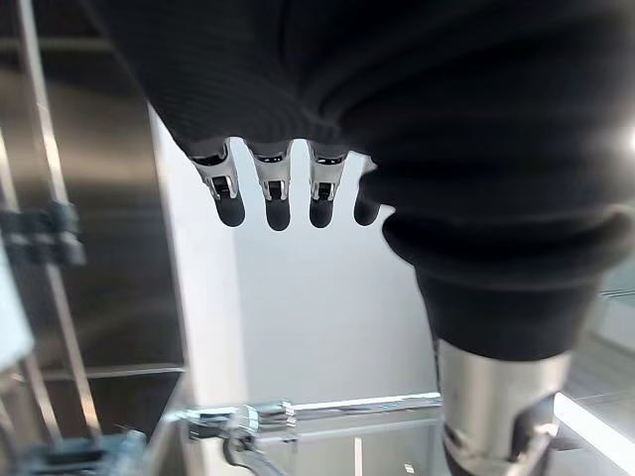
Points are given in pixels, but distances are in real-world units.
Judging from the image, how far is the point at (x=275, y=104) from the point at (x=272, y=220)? 5.2 inches.
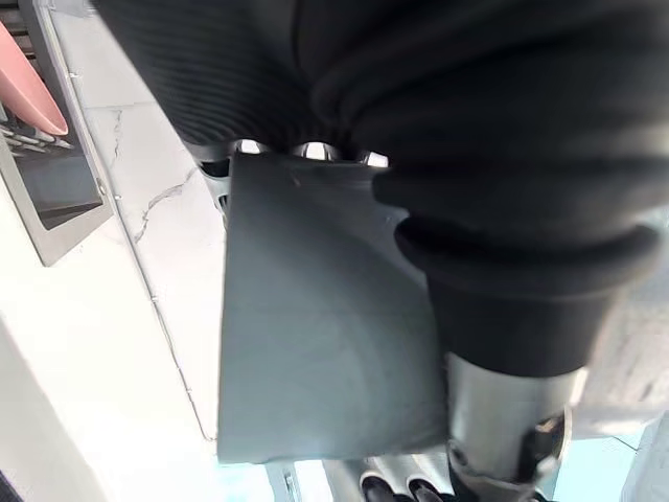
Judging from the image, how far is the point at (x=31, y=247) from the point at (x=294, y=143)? 13.8 inches.
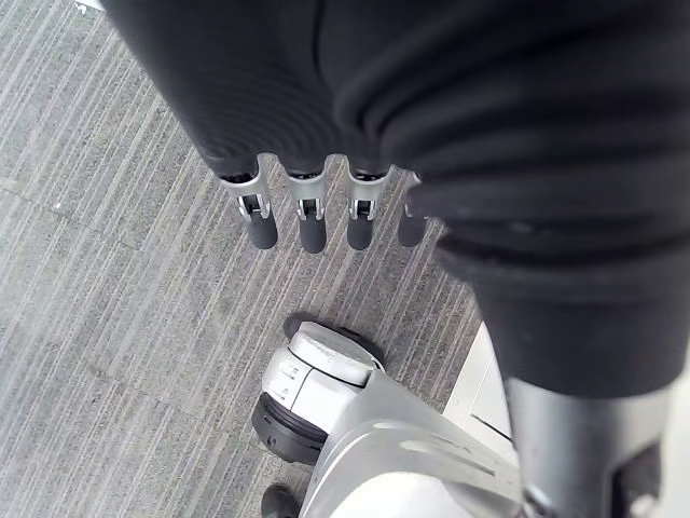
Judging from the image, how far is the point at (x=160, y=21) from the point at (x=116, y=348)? 27.7 inches.
